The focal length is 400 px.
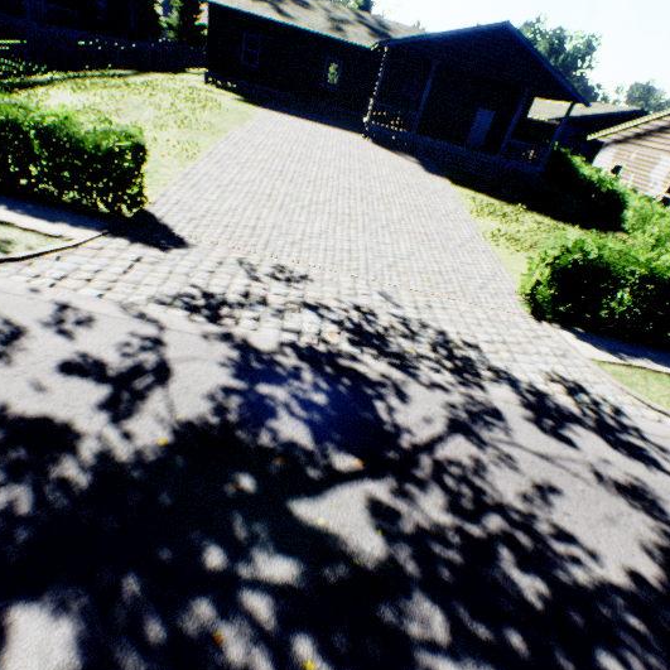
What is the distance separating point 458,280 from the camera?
1062 centimetres

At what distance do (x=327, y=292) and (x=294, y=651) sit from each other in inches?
238

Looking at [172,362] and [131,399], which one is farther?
[172,362]

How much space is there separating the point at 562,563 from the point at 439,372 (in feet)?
10.1

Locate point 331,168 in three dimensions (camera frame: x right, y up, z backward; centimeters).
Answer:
(-15, 667, -1575)

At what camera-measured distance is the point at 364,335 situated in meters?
7.24

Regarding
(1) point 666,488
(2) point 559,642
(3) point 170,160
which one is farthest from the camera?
(3) point 170,160

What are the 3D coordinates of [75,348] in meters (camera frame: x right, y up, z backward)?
(-3.40, -0.17, -5.24)

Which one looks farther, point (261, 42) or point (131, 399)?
point (261, 42)

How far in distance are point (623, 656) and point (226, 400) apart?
4703 mm

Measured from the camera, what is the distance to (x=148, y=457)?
14.0 ft

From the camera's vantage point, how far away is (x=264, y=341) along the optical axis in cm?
640

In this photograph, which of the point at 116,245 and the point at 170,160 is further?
the point at 170,160

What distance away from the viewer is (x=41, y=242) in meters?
6.99

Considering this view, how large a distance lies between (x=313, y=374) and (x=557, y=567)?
3.63m

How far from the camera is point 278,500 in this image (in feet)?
13.9

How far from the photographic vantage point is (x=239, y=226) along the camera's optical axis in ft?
32.6

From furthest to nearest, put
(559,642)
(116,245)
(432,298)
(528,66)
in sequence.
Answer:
(528,66) > (432,298) > (116,245) > (559,642)

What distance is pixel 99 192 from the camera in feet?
27.4

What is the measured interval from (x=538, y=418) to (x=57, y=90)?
1991cm

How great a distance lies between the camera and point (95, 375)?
4.97 m

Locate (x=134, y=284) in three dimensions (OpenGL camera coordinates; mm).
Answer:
(-3408, 870, -6768)

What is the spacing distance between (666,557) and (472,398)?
2830mm
